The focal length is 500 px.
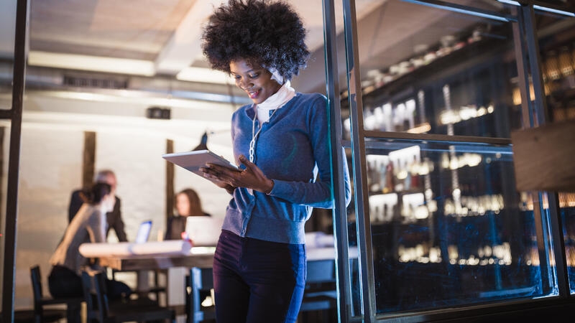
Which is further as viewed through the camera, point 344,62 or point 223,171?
point 344,62

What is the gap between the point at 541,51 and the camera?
2.44m

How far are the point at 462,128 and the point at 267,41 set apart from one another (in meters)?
1.05

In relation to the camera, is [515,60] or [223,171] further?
[515,60]

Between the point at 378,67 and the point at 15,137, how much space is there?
137cm

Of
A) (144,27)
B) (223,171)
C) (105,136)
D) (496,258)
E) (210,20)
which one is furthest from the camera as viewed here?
(105,136)

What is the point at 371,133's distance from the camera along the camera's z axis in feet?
6.01

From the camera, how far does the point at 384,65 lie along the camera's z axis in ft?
7.18

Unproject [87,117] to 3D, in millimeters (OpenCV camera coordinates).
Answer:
(-2759, -609, 6887)

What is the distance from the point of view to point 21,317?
441 cm

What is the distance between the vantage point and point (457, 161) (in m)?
2.08

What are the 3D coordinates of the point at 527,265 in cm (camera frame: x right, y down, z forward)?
(103, 45, 215)

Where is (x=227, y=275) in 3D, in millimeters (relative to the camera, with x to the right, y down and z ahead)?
(-173, 328, 1439)

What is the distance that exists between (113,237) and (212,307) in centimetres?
428

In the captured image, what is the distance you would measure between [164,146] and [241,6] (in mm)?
5783

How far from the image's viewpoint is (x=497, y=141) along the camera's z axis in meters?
2.14

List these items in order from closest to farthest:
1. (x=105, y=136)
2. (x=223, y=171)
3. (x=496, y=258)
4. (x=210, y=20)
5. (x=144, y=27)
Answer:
(x=223, y=171), (x=210, y=20), (x=496, y=258), (x=144, y=27), (x=105, y=136)

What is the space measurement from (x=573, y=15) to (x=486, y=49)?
0.47m

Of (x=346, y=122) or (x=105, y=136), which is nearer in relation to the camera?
(x=346, y=122)

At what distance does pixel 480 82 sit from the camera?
98.6 inches

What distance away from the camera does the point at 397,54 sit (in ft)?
7.53

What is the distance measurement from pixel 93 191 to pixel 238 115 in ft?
9.19

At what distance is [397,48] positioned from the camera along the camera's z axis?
2225mm
